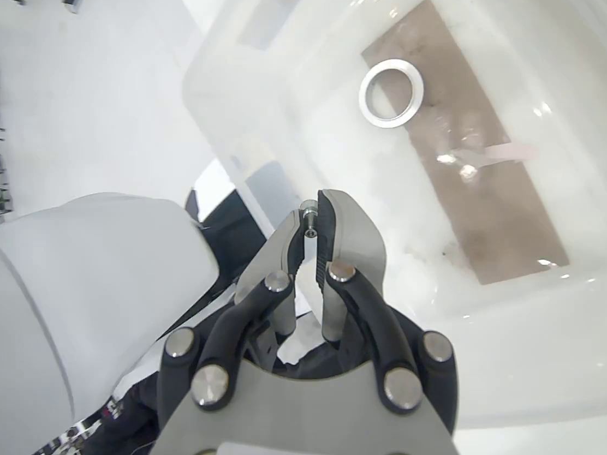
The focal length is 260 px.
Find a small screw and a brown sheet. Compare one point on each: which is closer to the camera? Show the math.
Small screw: at (307, 210), depth ≈ 12.6 cm
Brown sheet: at (492, 196), depth ≈ 19.5 cm
Compare the depths: 12.6 < 19.5
Closer: small screw
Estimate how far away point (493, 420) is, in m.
0.237
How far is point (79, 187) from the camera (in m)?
1.926
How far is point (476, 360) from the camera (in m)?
0.231
